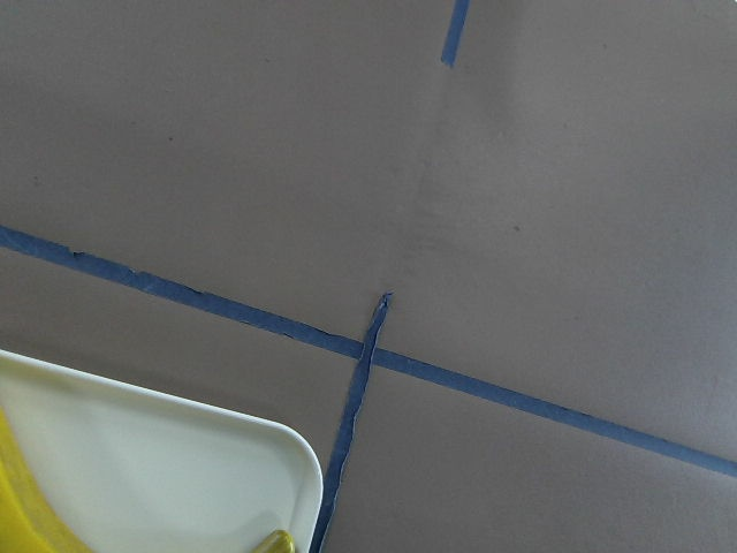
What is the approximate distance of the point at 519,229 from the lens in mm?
360

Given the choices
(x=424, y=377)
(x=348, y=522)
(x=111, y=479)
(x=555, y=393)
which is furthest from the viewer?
(x=555, y=393)

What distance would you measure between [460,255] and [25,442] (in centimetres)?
25.6

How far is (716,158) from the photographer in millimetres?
428

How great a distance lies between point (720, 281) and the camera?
0.405 meters

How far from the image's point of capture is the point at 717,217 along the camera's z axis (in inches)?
16.39

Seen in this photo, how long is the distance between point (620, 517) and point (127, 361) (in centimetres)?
31.3

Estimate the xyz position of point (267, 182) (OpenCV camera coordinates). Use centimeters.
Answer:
(-5.9, -5.7, 31.4)

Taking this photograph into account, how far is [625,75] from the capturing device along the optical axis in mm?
415

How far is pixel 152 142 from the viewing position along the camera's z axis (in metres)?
0.299

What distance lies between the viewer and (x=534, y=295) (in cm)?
35.4

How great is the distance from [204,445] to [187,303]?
0.075 m

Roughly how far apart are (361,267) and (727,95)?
14.20 inches

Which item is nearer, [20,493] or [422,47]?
[20,493]

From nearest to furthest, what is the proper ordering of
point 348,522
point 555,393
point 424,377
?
point 348,522
point 424,377
point 555,393

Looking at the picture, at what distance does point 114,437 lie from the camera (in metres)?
0.265

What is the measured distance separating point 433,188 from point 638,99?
0.649ft

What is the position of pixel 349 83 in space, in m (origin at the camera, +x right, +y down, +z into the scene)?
(-0.013, -0.125, 0.342)

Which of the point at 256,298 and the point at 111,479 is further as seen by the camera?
the point at 256,298

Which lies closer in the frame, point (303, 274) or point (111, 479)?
point (111, 479)

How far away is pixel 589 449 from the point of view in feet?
1.131

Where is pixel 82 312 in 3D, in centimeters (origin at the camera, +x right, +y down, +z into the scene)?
(-14.6, 1.7, 27.2)

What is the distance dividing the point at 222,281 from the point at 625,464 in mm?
282
